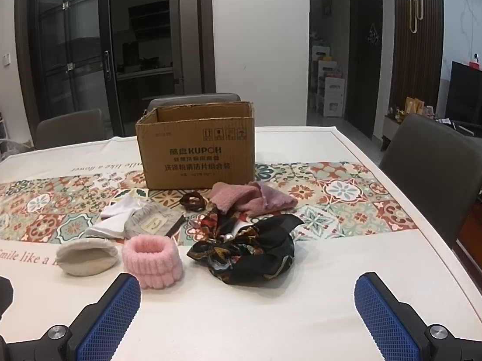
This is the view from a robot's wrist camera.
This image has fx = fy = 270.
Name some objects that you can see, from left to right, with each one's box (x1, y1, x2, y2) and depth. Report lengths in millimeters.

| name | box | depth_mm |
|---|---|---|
| gray chair | [34, 109, 107, 149] | 929 |
| beige cloth pouch | [56, 238, 119, 276] | 353 |
| white cloth | [85, 194, 148, 239] | 459 |
| pink cloth | [122, 234, 183, 289] | 324 |
| cardboard box | [136, 102, 255, 189] | 508 |
| gray chair | [147, 93, 241, 111] | 966 |
| dark brown hair tie | [179, 191, 206, 212] | 526 |
| black patterned scarf | [187, 208, 303, 285] | 369 |
| pink cloth | [209, 182, 298, 217] | 489 |

